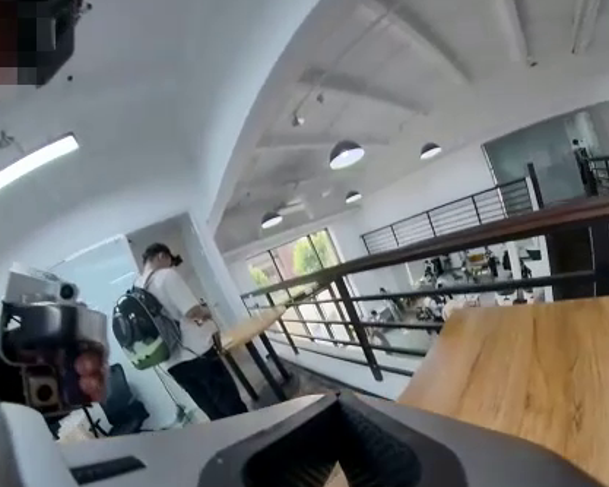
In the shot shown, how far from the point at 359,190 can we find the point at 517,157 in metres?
4.324

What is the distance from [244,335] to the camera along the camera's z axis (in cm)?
154.5

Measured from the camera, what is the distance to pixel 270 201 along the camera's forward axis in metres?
5.587

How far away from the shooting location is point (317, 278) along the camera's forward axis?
144.5 cm

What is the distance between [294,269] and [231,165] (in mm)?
5028

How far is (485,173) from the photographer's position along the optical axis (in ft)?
12.880

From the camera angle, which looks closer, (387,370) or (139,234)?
(387,370)

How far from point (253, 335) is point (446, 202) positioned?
17.472 feet

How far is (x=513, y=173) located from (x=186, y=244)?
6.389 m

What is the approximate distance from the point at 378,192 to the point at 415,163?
1.430m

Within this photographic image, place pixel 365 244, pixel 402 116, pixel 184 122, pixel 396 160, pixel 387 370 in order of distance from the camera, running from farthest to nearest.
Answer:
1. pixel 365 244
2. pixel 396 160
3. pixel 402 116
4. pixel 184 122
5. pixel 387 370

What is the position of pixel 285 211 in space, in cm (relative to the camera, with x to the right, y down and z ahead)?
(-45.0, -76.0, 532.2)

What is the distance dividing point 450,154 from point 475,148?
59.6 cm

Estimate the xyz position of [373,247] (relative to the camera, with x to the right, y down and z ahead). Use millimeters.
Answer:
(2223, 101, 6982)

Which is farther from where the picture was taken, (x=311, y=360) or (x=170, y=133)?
(x=170, y=133)

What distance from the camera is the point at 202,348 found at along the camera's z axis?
3.885 feet

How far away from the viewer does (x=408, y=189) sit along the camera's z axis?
5563 mm

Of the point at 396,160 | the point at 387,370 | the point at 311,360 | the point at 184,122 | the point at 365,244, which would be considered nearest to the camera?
the point at 387,370

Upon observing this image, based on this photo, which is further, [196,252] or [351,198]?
[351,198]

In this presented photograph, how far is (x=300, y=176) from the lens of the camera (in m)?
5.560

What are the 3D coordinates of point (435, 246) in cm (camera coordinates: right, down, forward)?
(49.0, -0.5, 74.3)

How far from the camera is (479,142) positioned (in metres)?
3.888

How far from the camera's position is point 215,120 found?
70.20 inches
